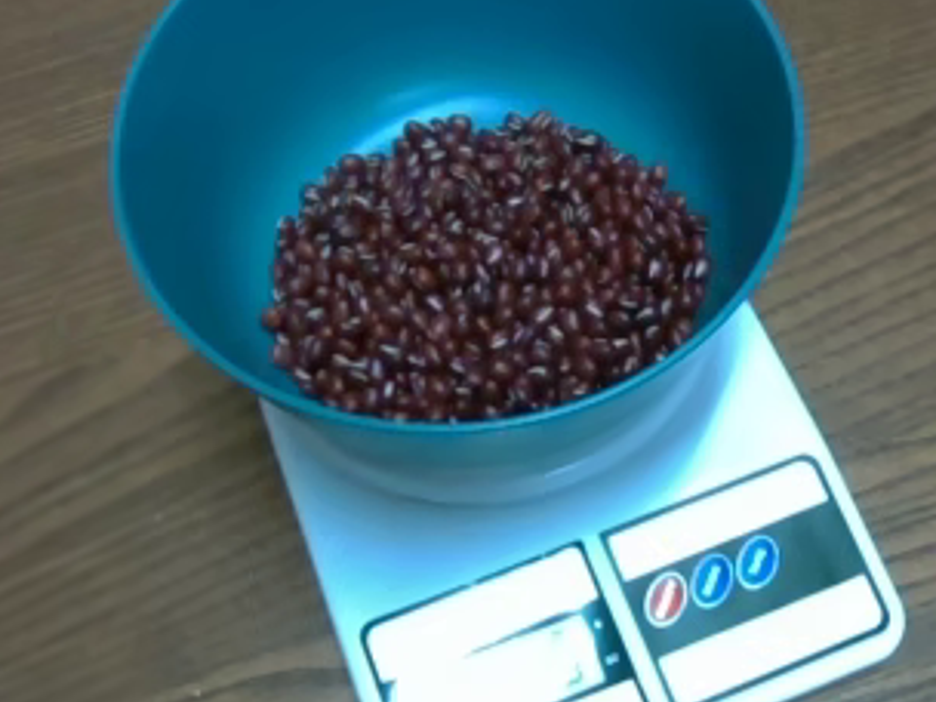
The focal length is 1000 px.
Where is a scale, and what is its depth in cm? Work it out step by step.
Location: (595, 617)
Opposite edges: (337, 630), (830, 455)
Size in pixels = √((830 - 337)² + (630 - 455)²) = 523 px
Actual size ≈ 15.1 cm
Depth = focal length · actual size / size in pixels = 1000 · 15.1 / 523 = 28.9 cm
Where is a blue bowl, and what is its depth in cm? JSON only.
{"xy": [321, 41], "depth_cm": 29.0}
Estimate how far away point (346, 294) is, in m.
0.281
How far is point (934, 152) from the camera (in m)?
0.359
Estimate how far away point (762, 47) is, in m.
0.252
